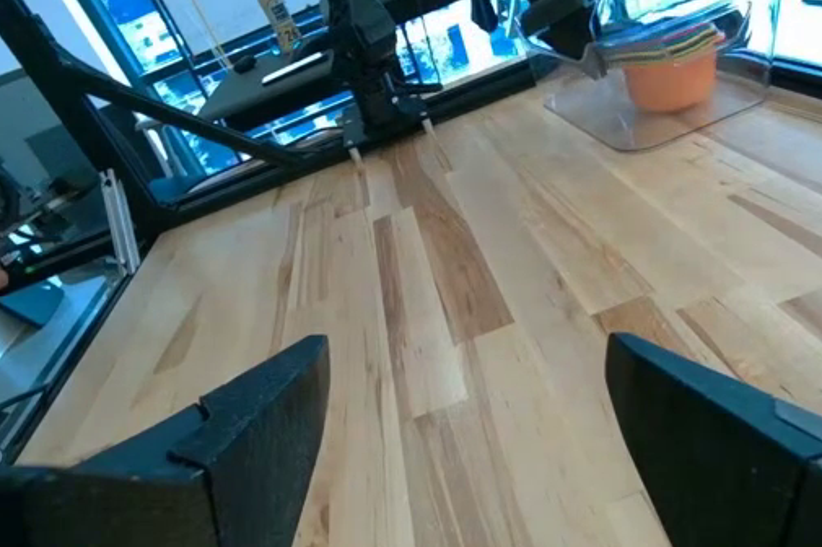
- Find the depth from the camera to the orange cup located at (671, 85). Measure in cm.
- 47.7 cm
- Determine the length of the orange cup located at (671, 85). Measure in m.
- 0.076 m
